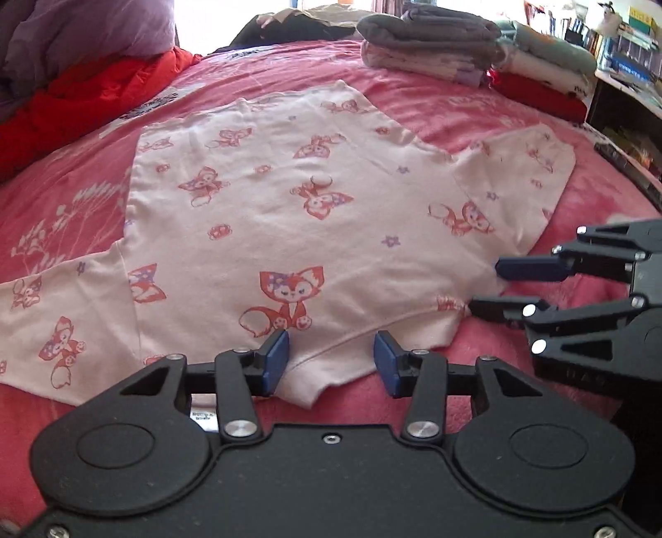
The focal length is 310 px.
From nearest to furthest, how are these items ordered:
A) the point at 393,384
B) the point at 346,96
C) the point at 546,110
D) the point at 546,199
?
the point at 393,384, the point at 546,199, the point at 346,96, the point at 546,110

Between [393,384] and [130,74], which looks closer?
[393,384]

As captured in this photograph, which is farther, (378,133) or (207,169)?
(378,133)

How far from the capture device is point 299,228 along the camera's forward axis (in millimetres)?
205

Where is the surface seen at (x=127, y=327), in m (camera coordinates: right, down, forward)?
(-0.118, 0.035, 0.147)

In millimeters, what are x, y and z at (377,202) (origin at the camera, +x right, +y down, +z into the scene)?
(34, -48, 226)

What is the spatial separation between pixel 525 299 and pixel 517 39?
1.678 ft

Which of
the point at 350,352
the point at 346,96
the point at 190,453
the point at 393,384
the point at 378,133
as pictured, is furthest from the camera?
the point at 346,96

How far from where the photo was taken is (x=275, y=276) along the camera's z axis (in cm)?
17.9

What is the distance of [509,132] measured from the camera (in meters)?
0.323

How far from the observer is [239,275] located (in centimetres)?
17.8

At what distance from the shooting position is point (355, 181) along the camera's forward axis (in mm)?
243

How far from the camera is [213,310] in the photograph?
0.161 metres

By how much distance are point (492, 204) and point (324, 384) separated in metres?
0.195

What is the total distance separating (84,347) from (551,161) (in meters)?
0.482

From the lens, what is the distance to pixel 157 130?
32.0 cm

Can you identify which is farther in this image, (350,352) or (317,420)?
(350,352)

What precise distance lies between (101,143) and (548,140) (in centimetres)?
62.3

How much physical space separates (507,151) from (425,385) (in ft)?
1.051

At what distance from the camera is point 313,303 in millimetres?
168

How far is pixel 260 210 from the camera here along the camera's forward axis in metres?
0.218

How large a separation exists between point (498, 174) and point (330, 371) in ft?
0.797

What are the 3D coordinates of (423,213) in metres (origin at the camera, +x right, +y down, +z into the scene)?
(0.067, -0.040, 0.220)
